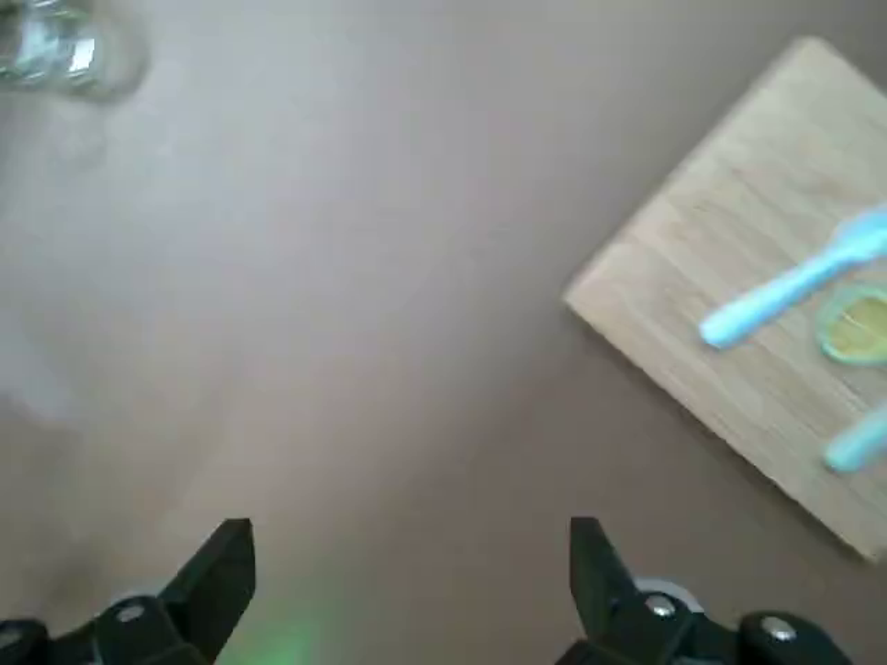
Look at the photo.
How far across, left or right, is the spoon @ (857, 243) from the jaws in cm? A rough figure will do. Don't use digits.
Twenty-nine centimetres to the right
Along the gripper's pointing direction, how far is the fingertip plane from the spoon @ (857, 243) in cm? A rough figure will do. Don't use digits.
Twenty-two centimetres
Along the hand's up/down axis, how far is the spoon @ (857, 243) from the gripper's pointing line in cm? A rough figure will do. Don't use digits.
Nine centimetres up
